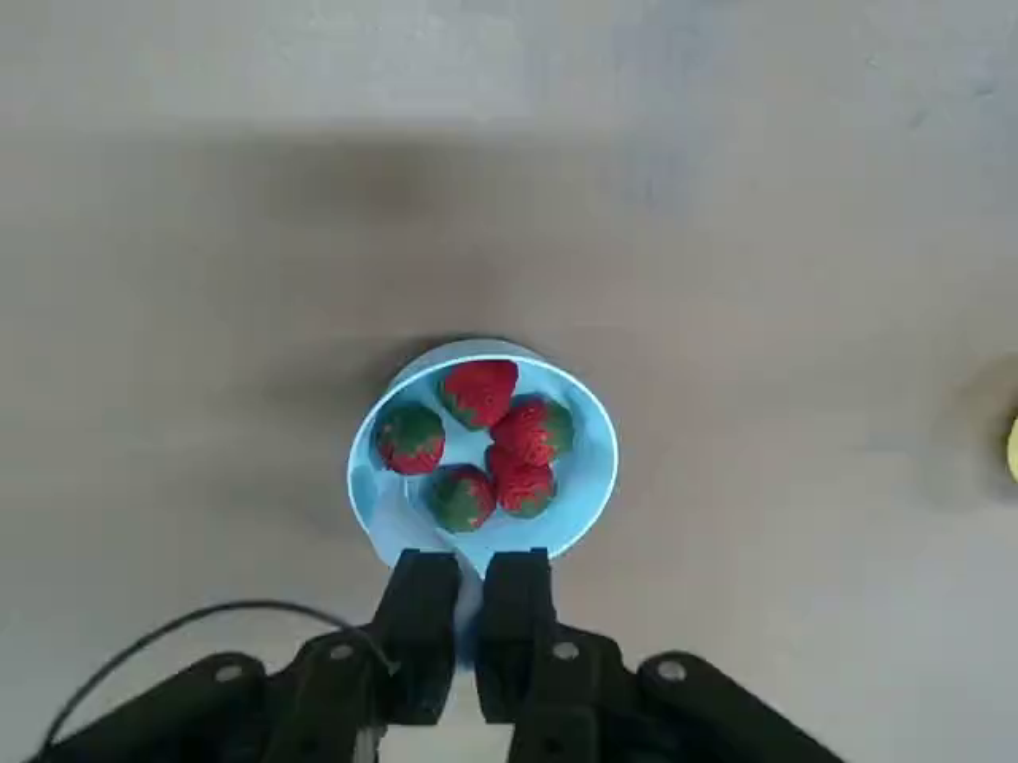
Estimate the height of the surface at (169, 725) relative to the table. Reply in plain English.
The surface at (169, 725) is 208 mm above the table.
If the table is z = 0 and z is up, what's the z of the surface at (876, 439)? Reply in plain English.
The surface at (876, 439) is 0 mm above the table.
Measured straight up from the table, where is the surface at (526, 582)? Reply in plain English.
Relative to the table, the height of the surface at (526, 582) is 172 mm.
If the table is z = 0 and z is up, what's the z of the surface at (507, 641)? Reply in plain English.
Relative to the table, the height of the surface at (507, 641) is 191 mm.
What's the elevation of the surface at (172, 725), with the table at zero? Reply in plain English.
Measured up from the table, the surface at (172, 725) is at 208 mm.
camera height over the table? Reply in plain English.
The camera is 271 mm above the table.
